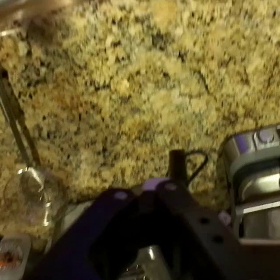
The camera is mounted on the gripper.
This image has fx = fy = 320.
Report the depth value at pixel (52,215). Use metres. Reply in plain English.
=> In camera coordinates, pixel (52,215) has a depth of 0.81 metres.
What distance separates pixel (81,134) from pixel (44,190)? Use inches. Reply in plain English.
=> The real-world distance between pixel (81,134) and pixel (44,190) is approximately 7 inches.
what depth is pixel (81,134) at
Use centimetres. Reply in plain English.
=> Pixel (81,134) sits 70 centimetres from the camera.
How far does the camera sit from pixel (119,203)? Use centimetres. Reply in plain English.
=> The z-distance from the camera to pixel (119,203) is 11 centimetres.
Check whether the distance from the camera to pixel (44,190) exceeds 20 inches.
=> yes
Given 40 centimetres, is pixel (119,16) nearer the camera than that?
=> no
